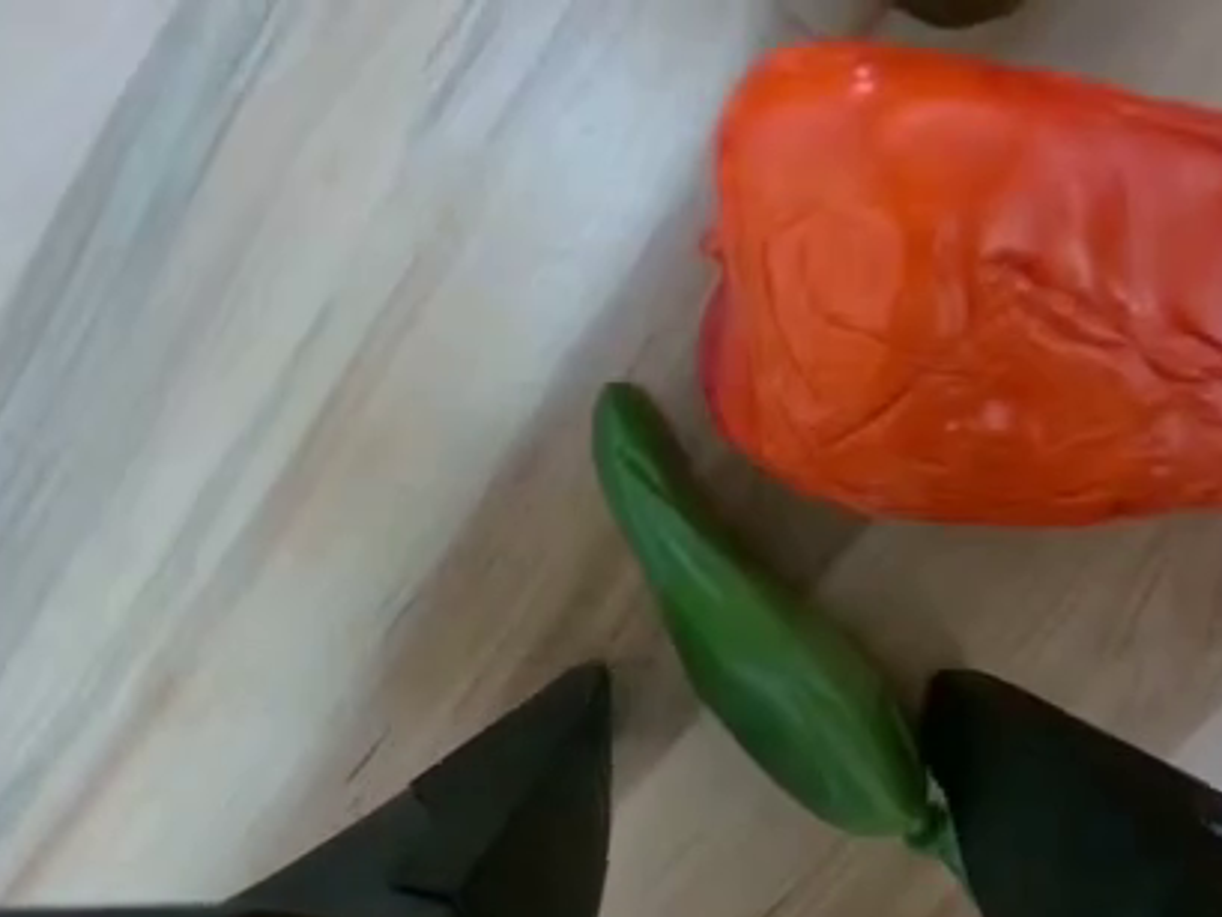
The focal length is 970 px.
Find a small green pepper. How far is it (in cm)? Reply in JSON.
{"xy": [754, 646], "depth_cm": 9.5}
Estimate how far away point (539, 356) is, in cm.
10.0
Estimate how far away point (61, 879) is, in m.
0.12
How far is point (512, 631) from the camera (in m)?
0.11
